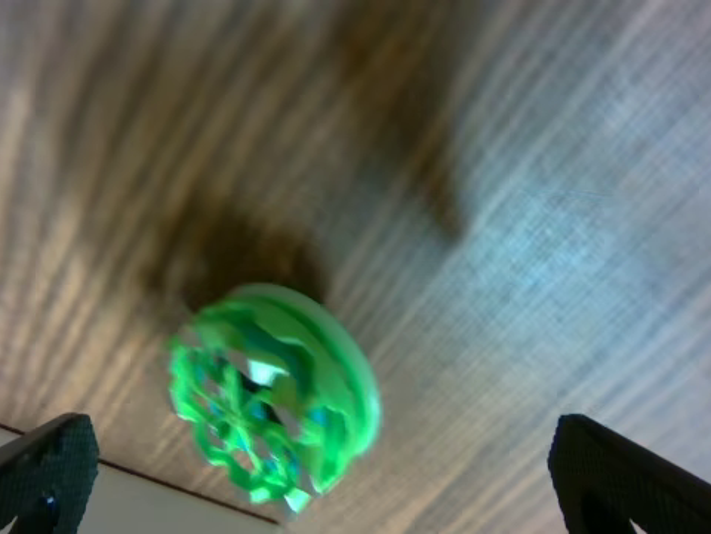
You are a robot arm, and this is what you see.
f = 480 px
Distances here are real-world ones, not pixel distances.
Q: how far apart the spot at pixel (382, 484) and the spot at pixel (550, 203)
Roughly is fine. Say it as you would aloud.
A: One hundred sixteen millimetres
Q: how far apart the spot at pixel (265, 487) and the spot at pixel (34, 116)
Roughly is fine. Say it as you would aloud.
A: One hundred one millimetres
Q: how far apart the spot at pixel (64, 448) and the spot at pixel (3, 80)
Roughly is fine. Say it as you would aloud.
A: Seventy-eight millimetres
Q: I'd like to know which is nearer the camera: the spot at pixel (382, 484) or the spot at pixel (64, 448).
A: The spot at pixel (64, 448)
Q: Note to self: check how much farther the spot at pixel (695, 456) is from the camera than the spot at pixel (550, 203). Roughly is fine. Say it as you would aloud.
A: Fifty-two millimetres
